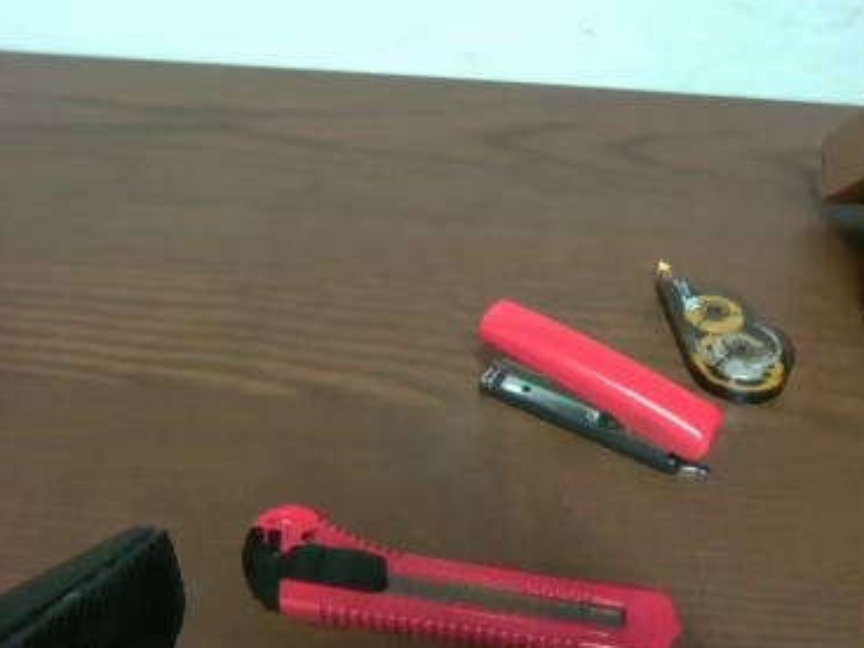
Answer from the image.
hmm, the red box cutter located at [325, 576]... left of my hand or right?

left

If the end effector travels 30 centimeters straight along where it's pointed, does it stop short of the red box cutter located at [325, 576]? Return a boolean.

false

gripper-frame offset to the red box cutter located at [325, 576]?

6.5 centimeters to the left / 11.5 centimeters down / 11.2 centimeters forward

